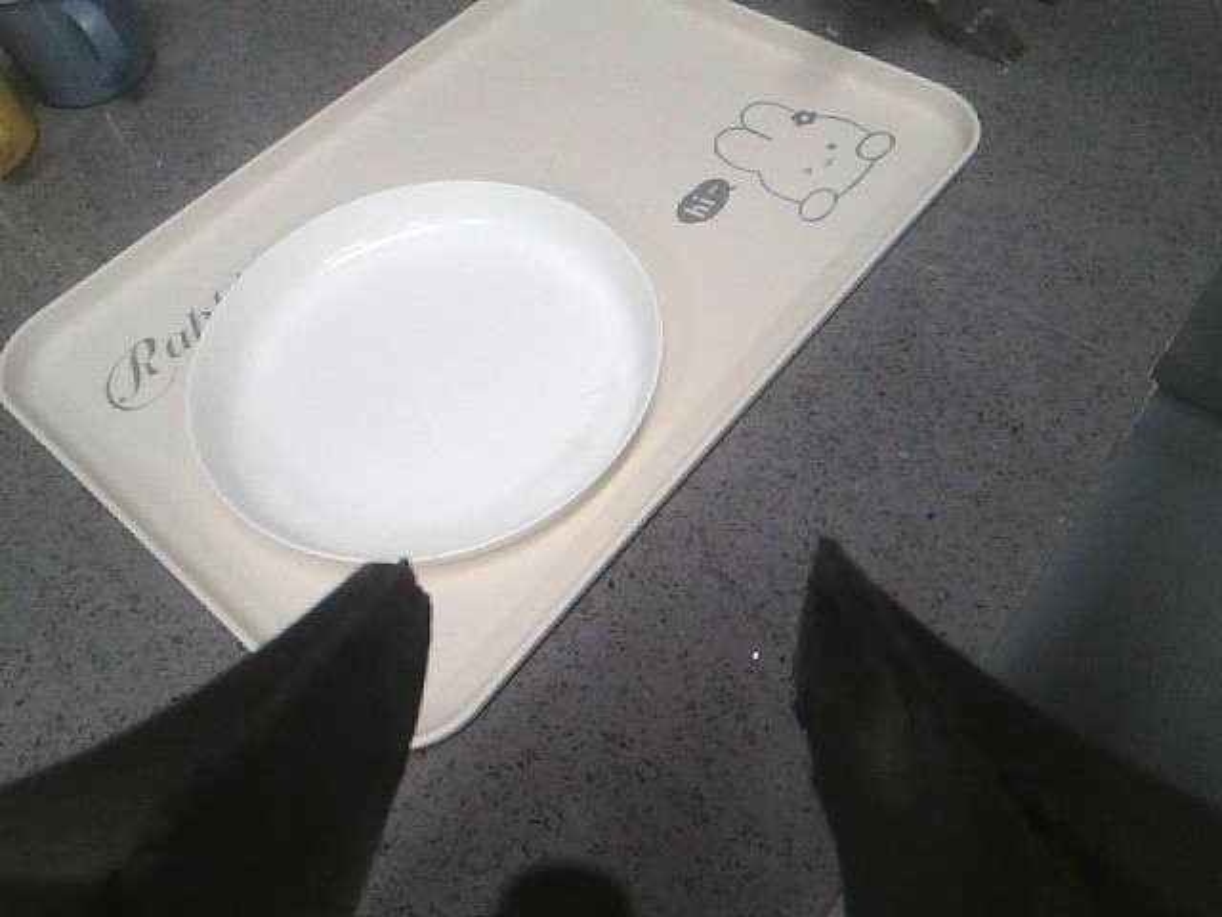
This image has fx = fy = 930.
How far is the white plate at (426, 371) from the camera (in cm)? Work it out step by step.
Real size ≈ 18.2 cm
Edges: (191, 371), (657, 371)
Apparent size = 657 - 191 = 466 px
Depth = focal length * real size / apparent size = 930 * 18.2 / 466 = 36.3 cm
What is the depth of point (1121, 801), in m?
0.070
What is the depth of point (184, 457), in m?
0.367
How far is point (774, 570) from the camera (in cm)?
32.5
